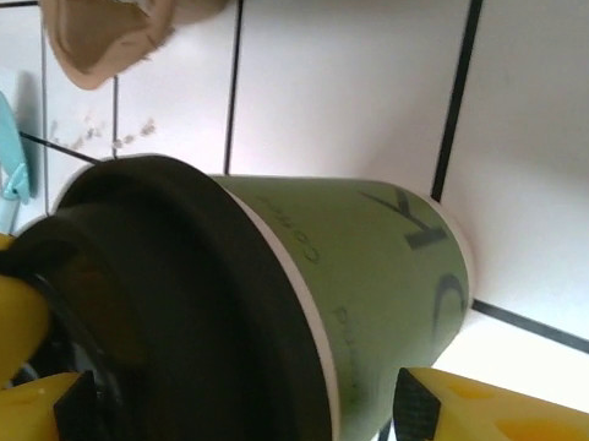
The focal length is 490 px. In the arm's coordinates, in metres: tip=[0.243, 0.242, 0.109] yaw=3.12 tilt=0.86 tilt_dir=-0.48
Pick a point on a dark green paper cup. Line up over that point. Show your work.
Dark green paper cup: at (369, 273)
Where the gripper would land: (454, 292)
Offset right in the picture ≈ 0.012 m (measured in the arm's xy plane; from this camera angle, the point appears left of the landing spot)
Offset up in the picture ≈ 0.021 m
Picture right, in the arm's axes = (cos(yaw), sin(yaw)) = (cos(3.12), sin(3.12)) = (-1.000, 0.022)
Picture up, in the arm's axes = (-sin(yaw), cos(yaw)) = (-0.022, -1.000)
Move = offset right × picture right + offset up × picture up = 0.012 × (-1.000, 0.022) + 0.021 × (-0.022, -1.000) = (-0.012, -0.021) m
Goal = tip + move = (0.243, 0.242) + (-0.012, -0.021) = (0.231, 0.221) m
Distance to move = √((-0.012)² + (-0.021)²) = 0.024 m
Lined up before moving (within 0.02 m)? 0.024 ≥ 0.02, so no
